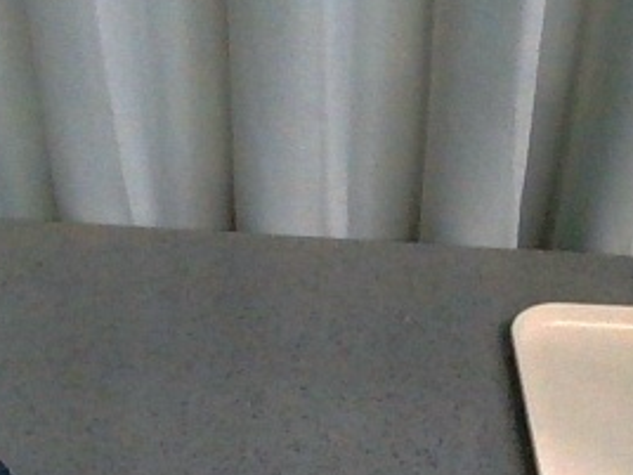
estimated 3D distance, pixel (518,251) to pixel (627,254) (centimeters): 7.5
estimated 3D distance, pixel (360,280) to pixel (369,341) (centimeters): 7.7
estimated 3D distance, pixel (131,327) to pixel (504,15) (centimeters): 28.8
